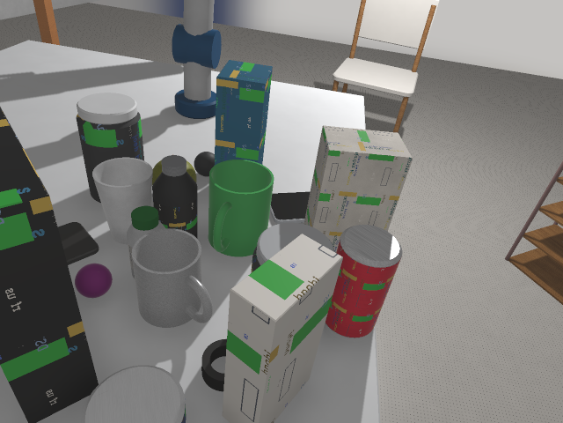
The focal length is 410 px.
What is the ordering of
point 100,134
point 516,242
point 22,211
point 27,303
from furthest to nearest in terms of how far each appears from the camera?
point 516,242, point 100,134, point 27,303, point 22,211

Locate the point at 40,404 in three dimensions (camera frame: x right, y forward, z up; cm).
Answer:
(-20.9, 35.9, -16.7)

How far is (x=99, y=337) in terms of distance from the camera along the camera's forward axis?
0.444m

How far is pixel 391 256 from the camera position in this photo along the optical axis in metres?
0.418

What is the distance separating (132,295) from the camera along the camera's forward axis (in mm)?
494

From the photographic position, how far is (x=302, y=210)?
0.660 metres

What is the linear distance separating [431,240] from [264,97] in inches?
61.32

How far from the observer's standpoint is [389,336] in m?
1.445

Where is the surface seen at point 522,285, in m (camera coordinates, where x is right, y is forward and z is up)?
(1.013, 1.737, -0.312)

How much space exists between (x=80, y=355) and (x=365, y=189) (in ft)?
1.100

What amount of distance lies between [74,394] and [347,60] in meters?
2.432

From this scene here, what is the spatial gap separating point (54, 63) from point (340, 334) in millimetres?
1022

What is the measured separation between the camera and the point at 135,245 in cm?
44.2

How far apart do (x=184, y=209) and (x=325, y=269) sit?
268mm

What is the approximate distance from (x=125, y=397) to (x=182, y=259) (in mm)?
170

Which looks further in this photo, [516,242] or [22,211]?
[516,242]

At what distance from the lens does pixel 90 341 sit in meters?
0.439

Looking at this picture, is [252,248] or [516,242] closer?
[252,248]

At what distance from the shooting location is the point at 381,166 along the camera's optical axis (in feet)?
1.530

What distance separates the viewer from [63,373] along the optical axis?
35.6 cm

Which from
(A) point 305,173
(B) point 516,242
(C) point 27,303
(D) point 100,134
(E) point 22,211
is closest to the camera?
(E) point 22,211

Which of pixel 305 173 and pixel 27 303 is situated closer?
pixel 27 303

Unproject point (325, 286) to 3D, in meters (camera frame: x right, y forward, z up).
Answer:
(0.034, 0.326, -0.059)
